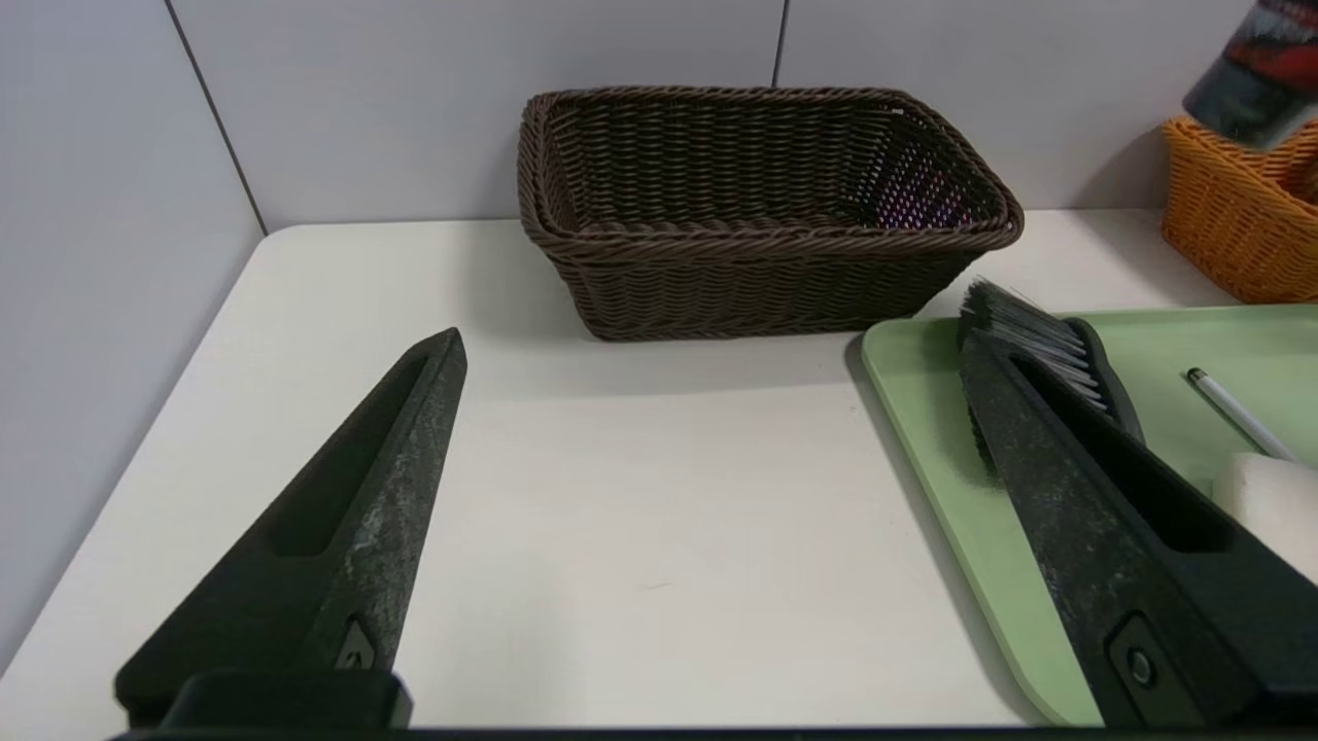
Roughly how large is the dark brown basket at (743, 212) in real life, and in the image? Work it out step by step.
Real span ≈ 29.4 cm
Edges: (521, 216), (1016, 203)
Span in pixels = sqrt((1016 - 521)^2 + (216 - 203)^2) = 495 px
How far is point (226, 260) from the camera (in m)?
0.47
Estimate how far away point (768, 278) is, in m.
0.40
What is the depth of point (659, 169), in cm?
51.1
